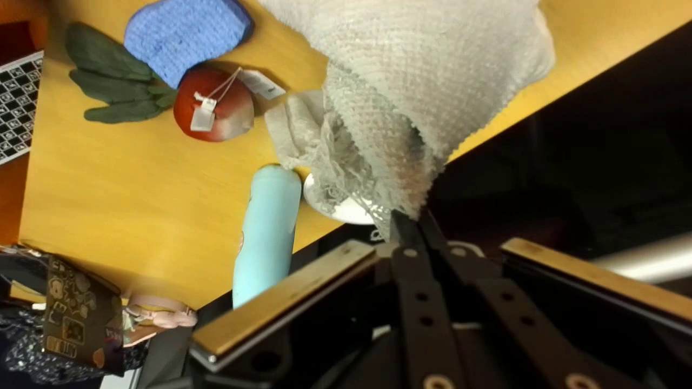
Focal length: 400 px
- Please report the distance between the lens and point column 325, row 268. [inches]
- About 4.6 inches.
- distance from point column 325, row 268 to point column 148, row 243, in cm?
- About 79.5 centimetres.
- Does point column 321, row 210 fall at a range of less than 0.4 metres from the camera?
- Nope.
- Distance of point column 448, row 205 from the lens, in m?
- About 1.284 metres.
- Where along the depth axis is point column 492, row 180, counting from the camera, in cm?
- About 125.1 centimetres.
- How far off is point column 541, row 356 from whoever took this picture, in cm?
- About 7.3 centimetres.
